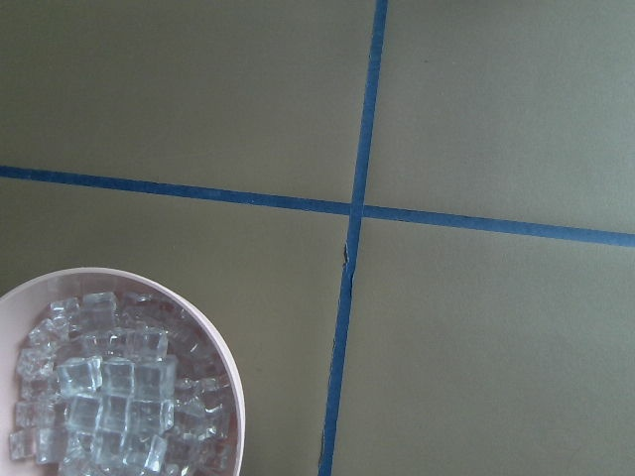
**Question:** Report the depth value at point column 5, row 24.
a: 14.4 cm
b: 24.6 cm
c: 42.2 cm
**Answer:** c

**Question:** Report the depth value at point column 551, row 341.
a: 10.8 cm
b: 36.4 cm
c: 19.8 cm
**Answer:** b

**Question:** Report the depth value at point column 60, row 133.
a: 23.3 cm
b: 40.8 cm
c: 13.3 cm
**Answer:** b

